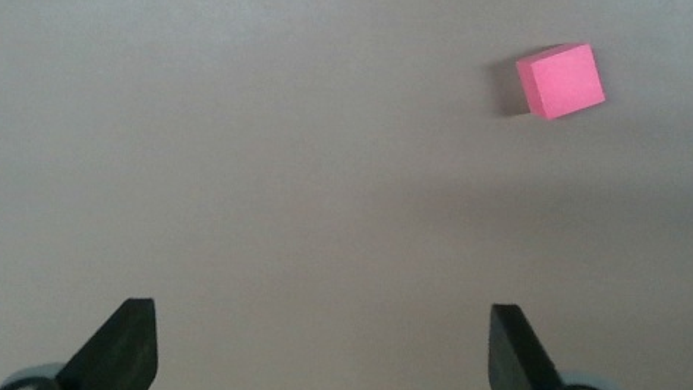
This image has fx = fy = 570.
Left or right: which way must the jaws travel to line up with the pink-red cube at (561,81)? right
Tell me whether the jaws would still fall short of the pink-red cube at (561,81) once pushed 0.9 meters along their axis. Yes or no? no
